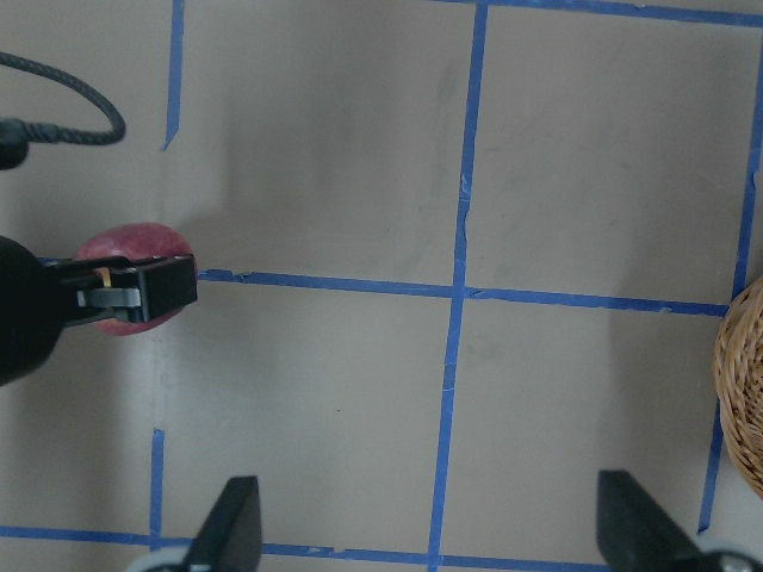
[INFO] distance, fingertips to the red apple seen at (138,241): 30.2 centimeters.
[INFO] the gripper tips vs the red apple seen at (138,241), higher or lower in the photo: Lower.
